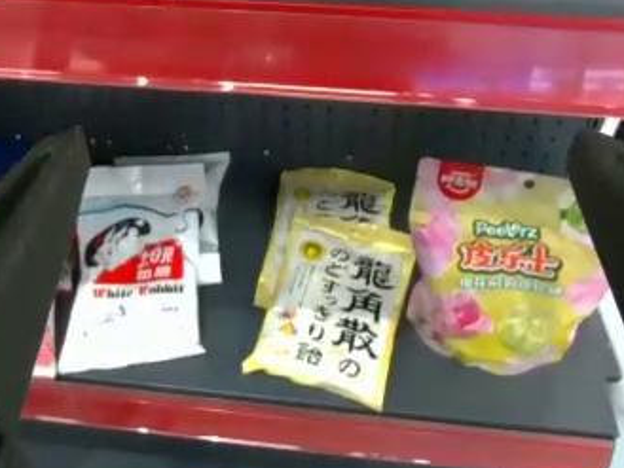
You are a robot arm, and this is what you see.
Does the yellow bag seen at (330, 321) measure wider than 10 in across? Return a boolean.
false
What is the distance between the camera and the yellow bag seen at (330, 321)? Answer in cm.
61.1 cm
